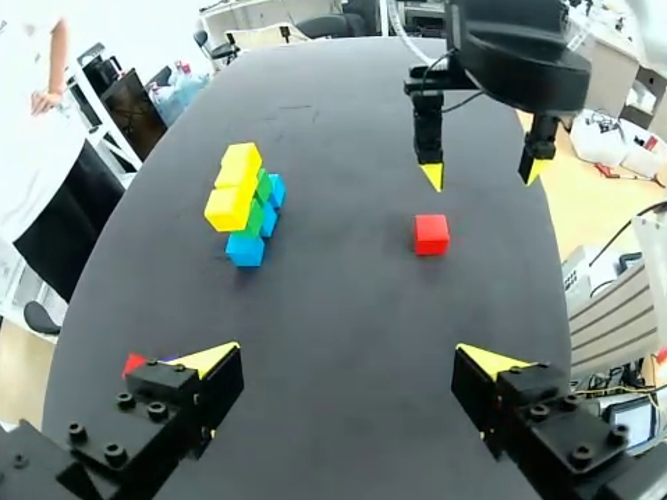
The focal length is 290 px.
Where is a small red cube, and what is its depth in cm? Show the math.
Pixel: (430, 229)
Opposite edges: (431, 215), (431, 254)
Apparent span = 254 - 215 = 39 px
Real span ≈ 3.9 cm
Distance = focal length · real span / apparent span = 290 · 3.9 / 39 = 29.0 cm
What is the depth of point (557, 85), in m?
0.095
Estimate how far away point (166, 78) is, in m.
1.797
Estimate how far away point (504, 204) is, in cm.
31.8
